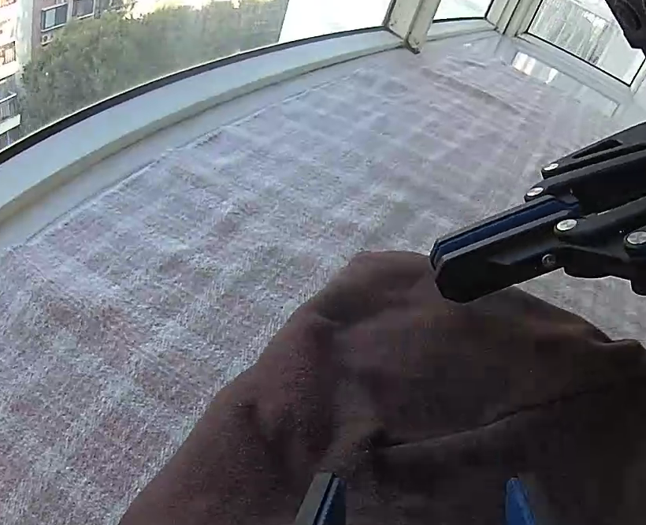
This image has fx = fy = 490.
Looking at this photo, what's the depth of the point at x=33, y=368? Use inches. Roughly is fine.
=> It's 8 inches away.
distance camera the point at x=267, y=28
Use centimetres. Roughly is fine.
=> 49 centimetres from the camera.
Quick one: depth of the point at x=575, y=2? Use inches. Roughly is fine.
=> About 46 inches.
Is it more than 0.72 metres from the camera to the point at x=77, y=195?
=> No.
